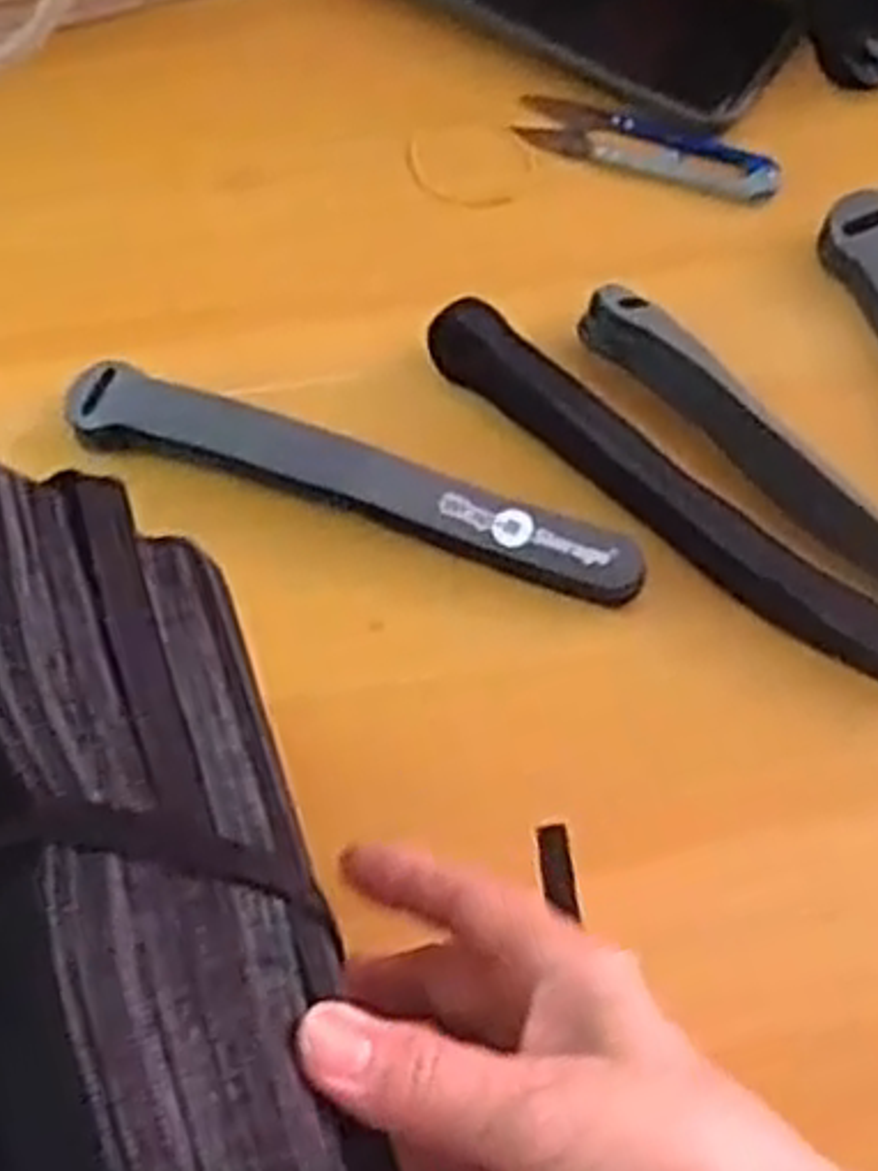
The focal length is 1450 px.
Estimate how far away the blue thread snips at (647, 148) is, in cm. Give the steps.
Edges: (515, 123), (778, 193)
Real span ~ 10.1 cm
Span in the image = sqrt((778 - 515)**2 + (193 - 123)**2) = 272 px
Distance from the camera = focal length * real span / span in the image = 1450 * 10.1 / 272 = 53.8 cm
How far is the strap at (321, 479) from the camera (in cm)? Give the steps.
Edges: (66, 393), (644, 571)
Real span ~ 19.7 cm
Span in the image = sqrt((644 - 66)**2 + (571 - 393)**2) = 605 px
Distance from the camera = focal length * real span / span in the image = 1450 * 19.7 / 605 = 47.2 cm
